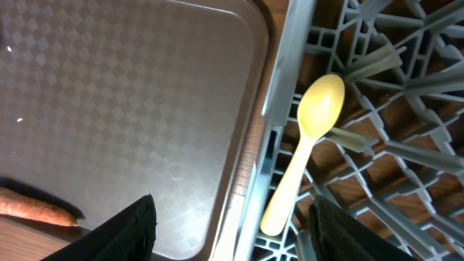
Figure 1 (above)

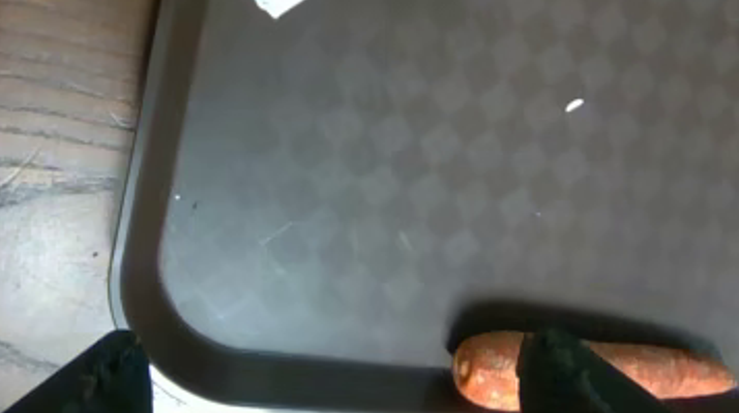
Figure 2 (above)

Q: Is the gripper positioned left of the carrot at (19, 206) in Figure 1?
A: no
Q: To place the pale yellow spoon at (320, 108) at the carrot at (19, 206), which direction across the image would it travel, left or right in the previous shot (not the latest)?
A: left
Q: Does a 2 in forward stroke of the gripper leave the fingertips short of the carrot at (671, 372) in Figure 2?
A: yes
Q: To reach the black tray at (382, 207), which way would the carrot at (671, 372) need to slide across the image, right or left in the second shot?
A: left
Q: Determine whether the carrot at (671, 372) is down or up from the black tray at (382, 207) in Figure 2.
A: down
